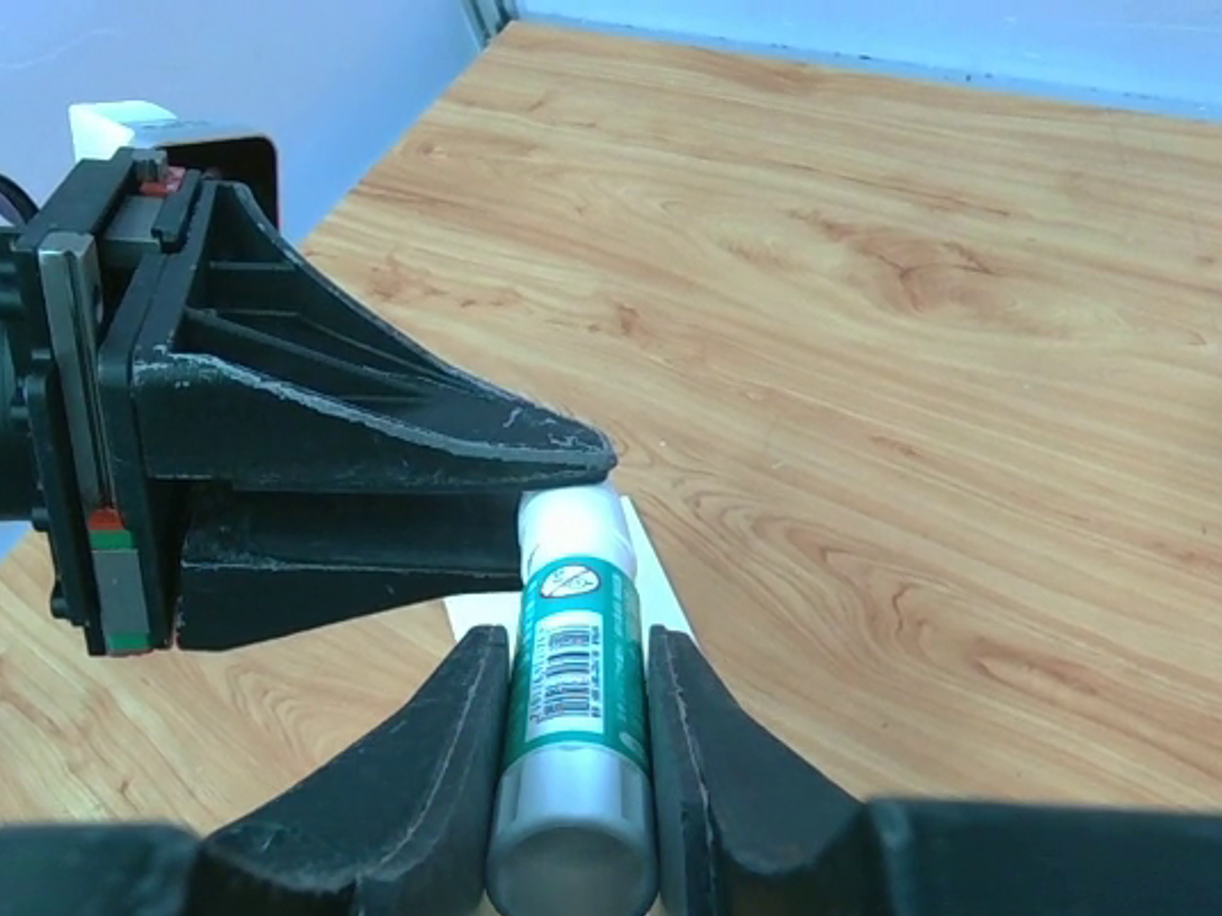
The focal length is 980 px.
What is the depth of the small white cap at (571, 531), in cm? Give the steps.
Actual span ≈ 1.9 cm
Edges: (519, 534), (626, 529)
Apparent span = √((626 - 519)² + (534 - 529)²) = 107 px
Distance = focal length × actual span / apparent span = 980 × 1.9 / 107 = 17.4 cm
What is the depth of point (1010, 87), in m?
0.599
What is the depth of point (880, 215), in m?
0.569
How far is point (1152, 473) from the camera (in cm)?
43.7
